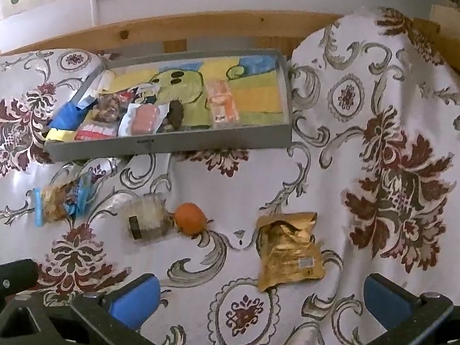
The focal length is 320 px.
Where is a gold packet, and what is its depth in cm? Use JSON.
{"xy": [289, 251], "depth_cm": 29.2}
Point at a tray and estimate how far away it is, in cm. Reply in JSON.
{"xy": [174, 144], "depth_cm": 38.4}
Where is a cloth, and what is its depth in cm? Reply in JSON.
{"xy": [406, 146], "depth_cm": 30.5}
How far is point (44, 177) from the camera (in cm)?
39.4
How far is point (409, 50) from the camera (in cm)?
37.0
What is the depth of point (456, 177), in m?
0.257
